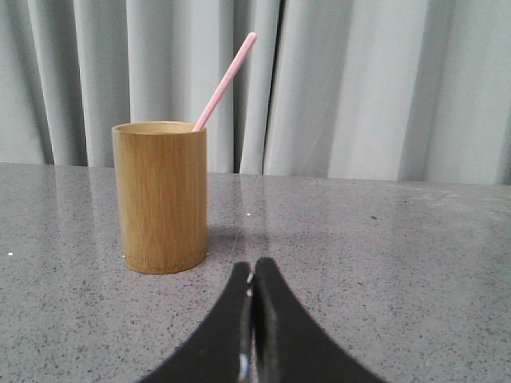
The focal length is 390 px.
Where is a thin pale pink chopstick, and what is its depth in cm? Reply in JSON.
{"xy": [251, 39], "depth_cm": 32.5}
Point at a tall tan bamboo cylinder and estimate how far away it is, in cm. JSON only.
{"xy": [158, 155], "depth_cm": 32.3}
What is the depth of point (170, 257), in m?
0.352
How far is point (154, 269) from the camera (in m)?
0.353
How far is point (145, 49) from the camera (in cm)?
66.3
